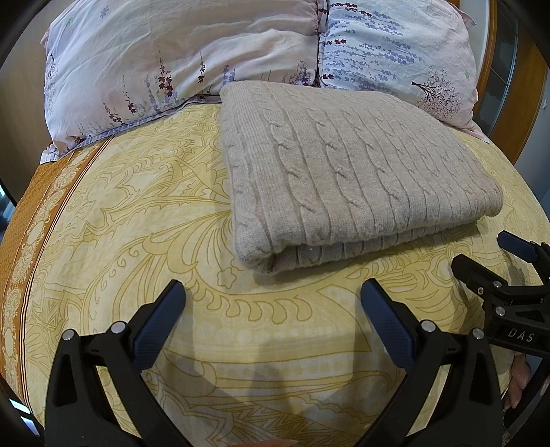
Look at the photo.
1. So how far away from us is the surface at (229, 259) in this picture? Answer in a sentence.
The distance from the camera to the surface at (229, 259) is 12.1 cm.
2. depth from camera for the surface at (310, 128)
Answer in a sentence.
Seen from the camera, the surface at (310, 128) lies at a depth of 12.1 cm.
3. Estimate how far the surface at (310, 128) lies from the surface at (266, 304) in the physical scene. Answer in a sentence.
The distance from the surface at (266, 304) to the surface at (310, 128) is 10.6 cm.
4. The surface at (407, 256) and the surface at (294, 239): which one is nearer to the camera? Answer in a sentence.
Of the surface at (407, 256) and the surface at (294, 239), the camera is closer to the surface at (294, 239).
